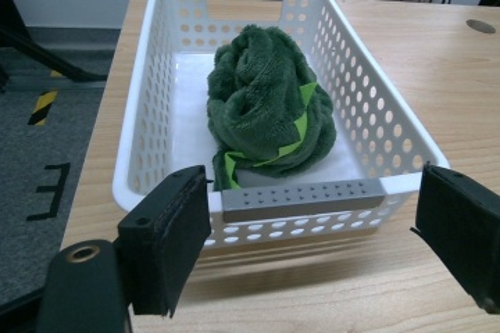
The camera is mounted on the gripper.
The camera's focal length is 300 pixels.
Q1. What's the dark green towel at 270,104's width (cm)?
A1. 10.0 cm.

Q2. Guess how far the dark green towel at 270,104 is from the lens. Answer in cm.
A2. 17.0 cm.

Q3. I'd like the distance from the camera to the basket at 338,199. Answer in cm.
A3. 14.4 cm.

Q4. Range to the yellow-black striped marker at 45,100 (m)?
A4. 1.098 m.

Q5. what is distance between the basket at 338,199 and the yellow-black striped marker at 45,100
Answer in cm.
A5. 133.5 cm.

